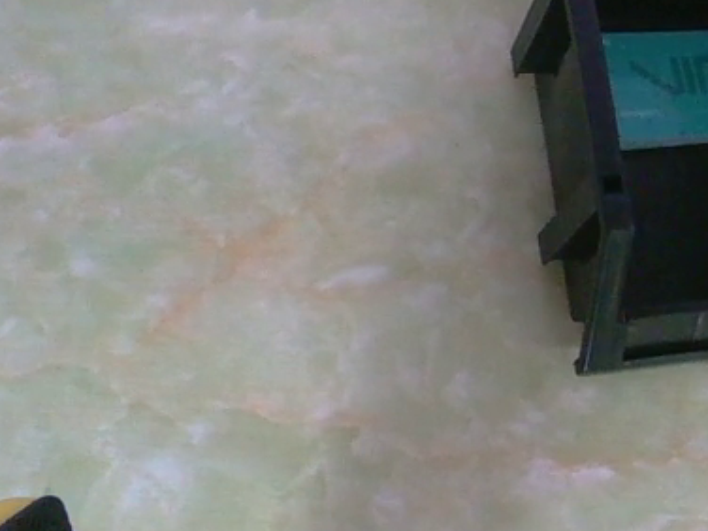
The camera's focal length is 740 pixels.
> How far away does the teal card at column 682, row 89 sit from the point where this was shot? In cm, please. Round it.
32 centimeters.
> Need the closer of the black bin at column 594, row 245 and the point at column 85, row 160 to the camera.
The black bin at column 594, row 245.
> Guess how far the desk at column 198, row 185 is from the lens. In cm, please. Round it.
32 centimeters.
> What depth does the camera see the point at column 358, row 319 at? In cm, please. Round it.
30 centimeters.
